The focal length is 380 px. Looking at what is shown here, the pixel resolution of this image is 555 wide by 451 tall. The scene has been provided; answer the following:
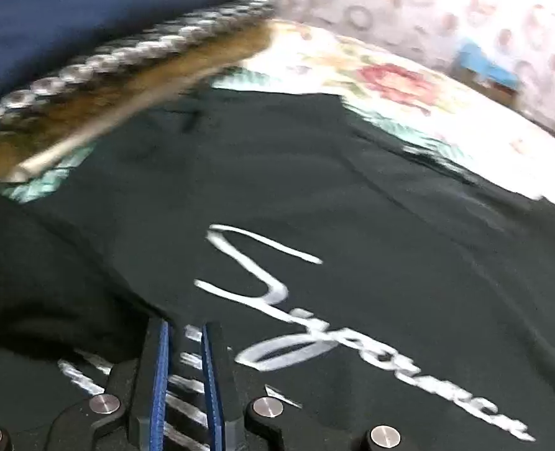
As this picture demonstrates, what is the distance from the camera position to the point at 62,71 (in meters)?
0.20

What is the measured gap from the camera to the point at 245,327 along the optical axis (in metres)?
0.16

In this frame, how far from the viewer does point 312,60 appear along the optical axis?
1.10 meters

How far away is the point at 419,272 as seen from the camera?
0.19 meters

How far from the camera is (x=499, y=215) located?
0.788 feet

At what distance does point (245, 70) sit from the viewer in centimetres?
34.7

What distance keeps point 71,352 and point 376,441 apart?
0.12 metres

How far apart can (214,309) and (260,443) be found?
9.7 centimetres

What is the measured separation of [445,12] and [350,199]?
1.87m

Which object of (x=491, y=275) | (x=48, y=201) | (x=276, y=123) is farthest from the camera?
(x=276, y=123)

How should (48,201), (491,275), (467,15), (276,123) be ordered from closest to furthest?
(48,201), (491,275), (276,123), (467,15)

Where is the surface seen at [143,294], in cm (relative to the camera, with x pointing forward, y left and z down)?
(15.7, 5.7, 3.0)

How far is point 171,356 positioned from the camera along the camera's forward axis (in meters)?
0.14

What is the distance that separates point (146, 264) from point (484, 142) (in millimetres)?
1018

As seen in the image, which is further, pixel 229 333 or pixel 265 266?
pixel 265 266

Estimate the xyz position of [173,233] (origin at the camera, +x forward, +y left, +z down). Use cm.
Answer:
(18.1, 5.0, 0.4)

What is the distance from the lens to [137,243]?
0.564ft

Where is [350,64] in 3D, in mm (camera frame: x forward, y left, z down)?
(1124, -250, -497)

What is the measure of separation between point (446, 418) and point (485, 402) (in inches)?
0.95

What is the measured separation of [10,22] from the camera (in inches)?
7.33

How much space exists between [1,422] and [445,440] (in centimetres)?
17.8

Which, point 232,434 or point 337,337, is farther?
point 337,337

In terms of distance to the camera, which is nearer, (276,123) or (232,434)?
(232,434)
